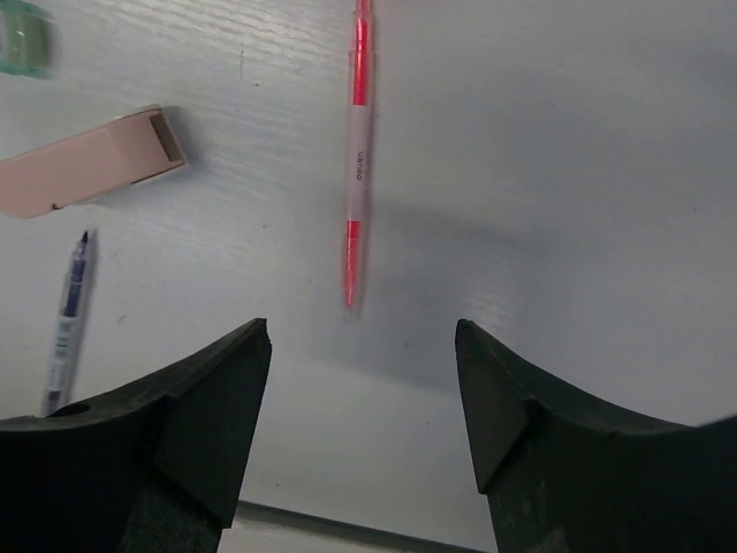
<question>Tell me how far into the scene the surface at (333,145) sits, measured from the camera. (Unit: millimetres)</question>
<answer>Around 194 millimetres.</answer>
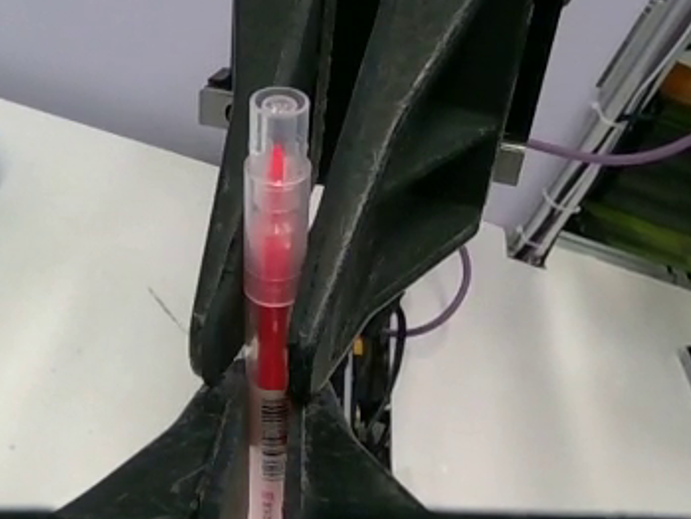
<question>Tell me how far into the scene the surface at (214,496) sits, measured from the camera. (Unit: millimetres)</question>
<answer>Around 89 millimetres.</answer>
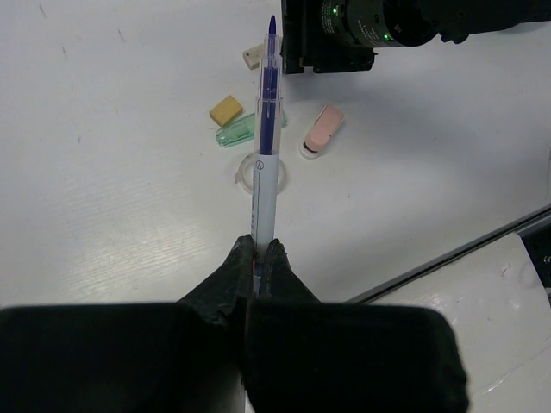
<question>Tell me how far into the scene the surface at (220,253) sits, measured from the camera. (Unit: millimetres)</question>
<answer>Around 365 millimetres.</answer>
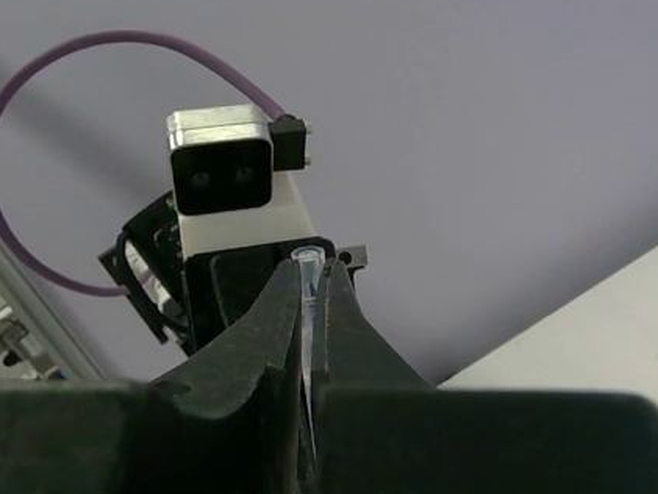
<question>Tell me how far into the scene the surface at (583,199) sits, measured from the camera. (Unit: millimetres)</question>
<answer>Around 802 millimetres.</answer>
